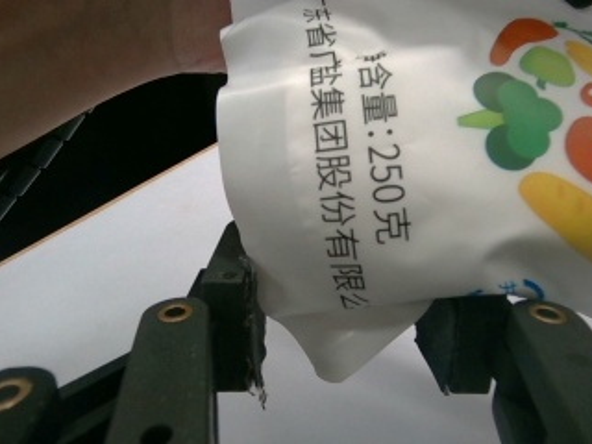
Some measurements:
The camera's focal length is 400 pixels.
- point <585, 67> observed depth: 7 cm
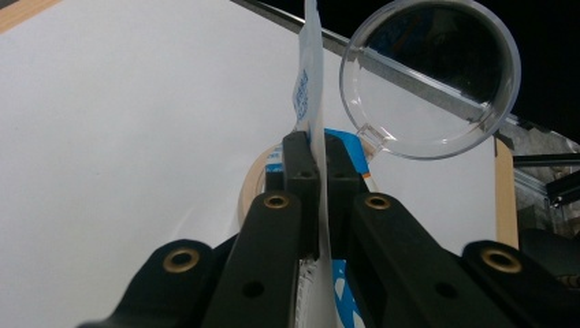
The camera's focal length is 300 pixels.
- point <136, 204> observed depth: 22 cm
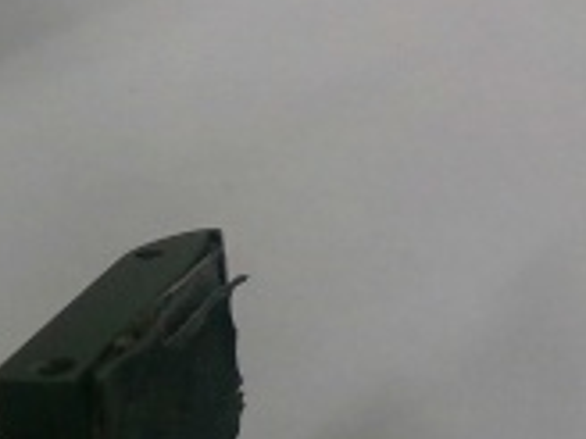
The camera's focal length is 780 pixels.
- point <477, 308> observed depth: 15 cm
